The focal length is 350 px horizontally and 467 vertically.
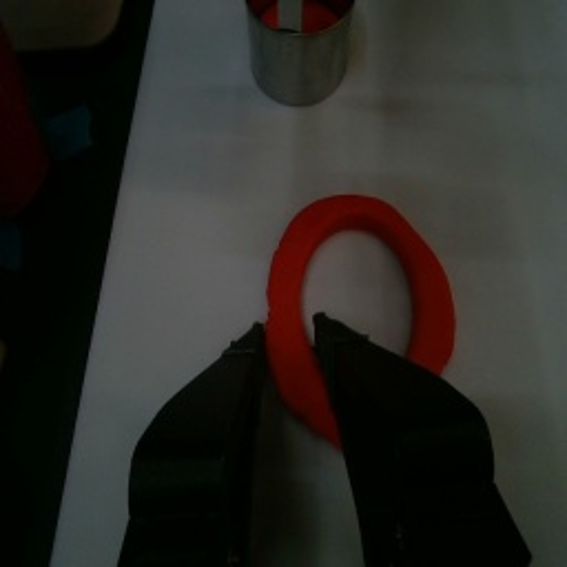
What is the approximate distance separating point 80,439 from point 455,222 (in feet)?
0.57

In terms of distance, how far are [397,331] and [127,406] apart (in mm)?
111

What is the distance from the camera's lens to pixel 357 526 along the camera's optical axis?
0.12 metres

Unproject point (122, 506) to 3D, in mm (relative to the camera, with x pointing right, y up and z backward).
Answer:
(-60, -62, -127)

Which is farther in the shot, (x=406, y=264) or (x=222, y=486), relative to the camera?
(x=406, y=264)

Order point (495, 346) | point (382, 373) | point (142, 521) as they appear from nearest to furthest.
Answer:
point (142, 521) → point (382, 373) → point (495, 346)

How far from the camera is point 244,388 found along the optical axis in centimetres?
9.7

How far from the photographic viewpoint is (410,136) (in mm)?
170

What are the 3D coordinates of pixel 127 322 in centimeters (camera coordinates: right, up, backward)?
(-6.7, -1.2, -14.7)

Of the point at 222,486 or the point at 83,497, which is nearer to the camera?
the point at 222,486

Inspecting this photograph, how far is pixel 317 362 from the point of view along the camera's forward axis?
0.437 ft

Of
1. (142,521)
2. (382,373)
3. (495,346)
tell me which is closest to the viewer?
(142,521)

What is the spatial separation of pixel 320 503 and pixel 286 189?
0.333ft

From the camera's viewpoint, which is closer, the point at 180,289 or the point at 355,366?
the point at 355,366

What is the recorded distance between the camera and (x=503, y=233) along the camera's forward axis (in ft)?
0.51

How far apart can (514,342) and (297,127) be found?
121mm

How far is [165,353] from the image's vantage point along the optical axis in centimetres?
14.3

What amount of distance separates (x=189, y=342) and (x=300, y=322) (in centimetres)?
4.7

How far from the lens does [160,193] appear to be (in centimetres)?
16.5

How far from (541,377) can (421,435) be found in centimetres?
9.8

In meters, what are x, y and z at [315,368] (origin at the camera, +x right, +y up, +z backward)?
(0.012, -0.024, -0.131)

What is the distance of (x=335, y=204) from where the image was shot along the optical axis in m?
0.15

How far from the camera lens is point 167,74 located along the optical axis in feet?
0.61
